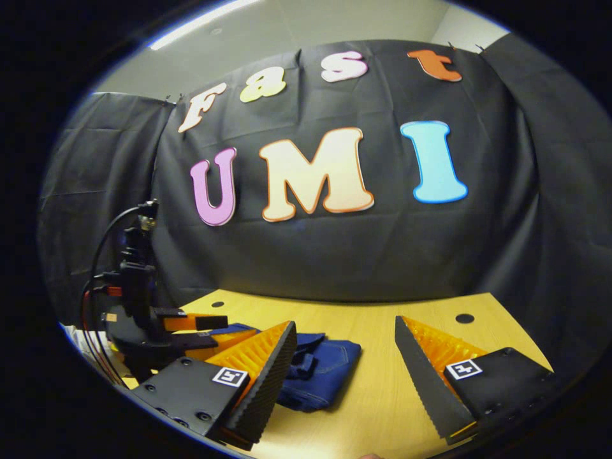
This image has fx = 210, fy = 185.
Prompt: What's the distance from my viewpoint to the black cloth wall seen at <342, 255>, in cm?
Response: 59.3 centimetres

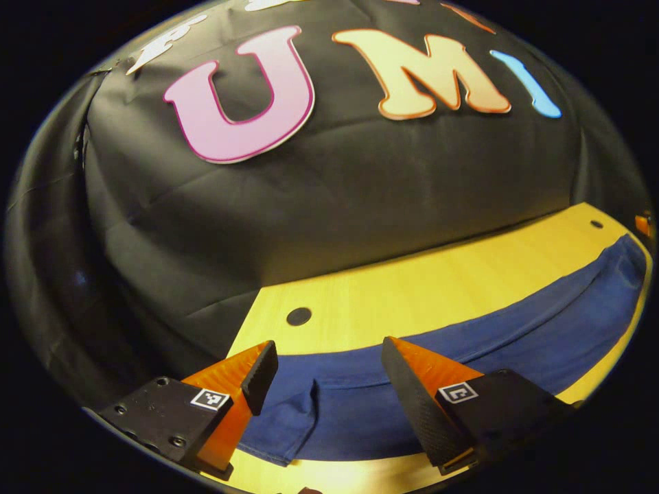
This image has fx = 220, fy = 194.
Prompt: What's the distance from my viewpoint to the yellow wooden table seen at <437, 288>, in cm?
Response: 37.3 centimetres

